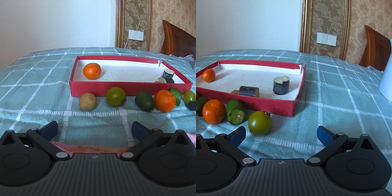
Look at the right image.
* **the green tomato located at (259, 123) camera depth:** 14.8 centimetres
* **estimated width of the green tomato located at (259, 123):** 3.4 centimetres
